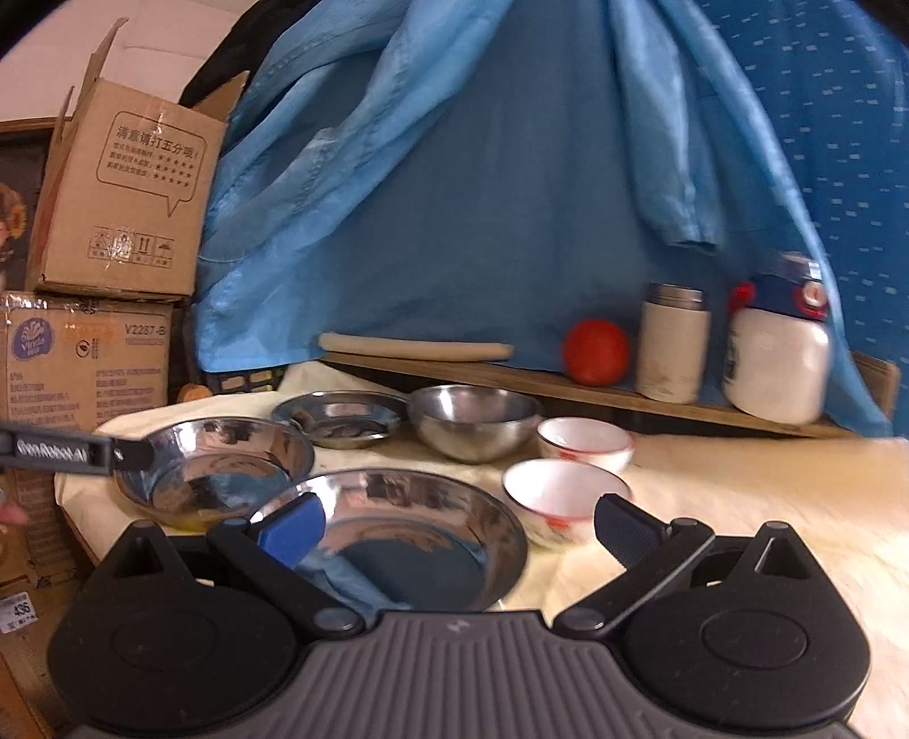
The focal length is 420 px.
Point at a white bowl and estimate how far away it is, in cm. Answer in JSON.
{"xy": [554, 496], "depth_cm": 29.9}
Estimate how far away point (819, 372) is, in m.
0.268
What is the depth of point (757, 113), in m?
0.272
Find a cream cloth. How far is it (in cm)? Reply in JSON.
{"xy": [743, 478], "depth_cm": 32.3}
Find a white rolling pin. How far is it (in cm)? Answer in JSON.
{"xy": [333, 342], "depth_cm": 50.4}
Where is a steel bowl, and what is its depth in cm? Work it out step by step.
Pixel: (471, 430)
Endpoints: (409, 417), (533, 432)
Apparent size = √((533 - 409)² + (432 - 417)²) = 125 px
True size ≈ 11.1 cm
Distance from the camera = focal length × true size / apparent size = 420 × 11.1 / 125 = 37.3 cm
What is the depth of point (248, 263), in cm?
39.4
